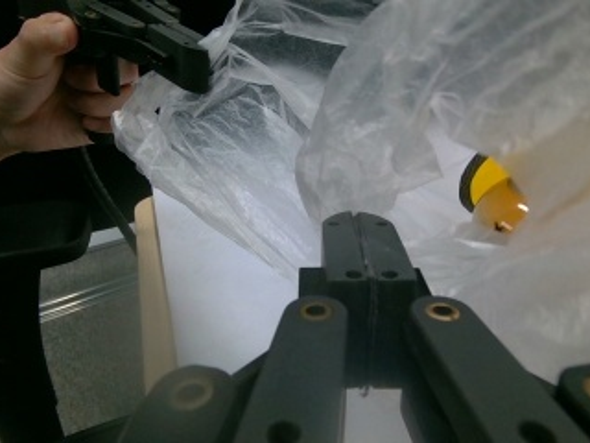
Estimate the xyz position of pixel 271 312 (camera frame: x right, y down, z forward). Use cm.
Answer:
(-1.7, 7.2, 31.7)

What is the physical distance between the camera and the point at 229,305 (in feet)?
1.077

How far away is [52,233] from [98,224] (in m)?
1.154

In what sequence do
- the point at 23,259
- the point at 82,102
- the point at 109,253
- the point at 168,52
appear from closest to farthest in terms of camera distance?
the point at 168,52, the point at 82,102, the point at 23,259, the point at 109,253

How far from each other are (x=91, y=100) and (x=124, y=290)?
1233mm

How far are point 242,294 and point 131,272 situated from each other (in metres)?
1.240

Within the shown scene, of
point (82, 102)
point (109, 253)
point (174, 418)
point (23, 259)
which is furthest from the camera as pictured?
point (109, 253)

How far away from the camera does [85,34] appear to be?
21.4 centimetres

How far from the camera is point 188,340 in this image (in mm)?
305

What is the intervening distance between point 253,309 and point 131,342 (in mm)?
1026

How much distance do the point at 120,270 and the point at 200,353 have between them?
1.294 meters

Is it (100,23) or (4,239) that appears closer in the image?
(100,23)

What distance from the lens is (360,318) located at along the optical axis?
80mm

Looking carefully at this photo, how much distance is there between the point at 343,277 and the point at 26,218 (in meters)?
0.374

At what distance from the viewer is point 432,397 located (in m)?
0.063

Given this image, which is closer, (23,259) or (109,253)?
(23,259)

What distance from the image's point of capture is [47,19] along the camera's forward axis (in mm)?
211

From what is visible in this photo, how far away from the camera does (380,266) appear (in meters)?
0.084

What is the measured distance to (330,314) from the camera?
0.069 meters

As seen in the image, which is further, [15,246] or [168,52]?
[15,246]

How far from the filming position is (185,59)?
201mm

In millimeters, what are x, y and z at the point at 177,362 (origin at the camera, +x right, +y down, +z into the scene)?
(-83, 101, 291)

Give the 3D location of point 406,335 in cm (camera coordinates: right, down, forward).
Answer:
(2.0, 2.1, 7.2)
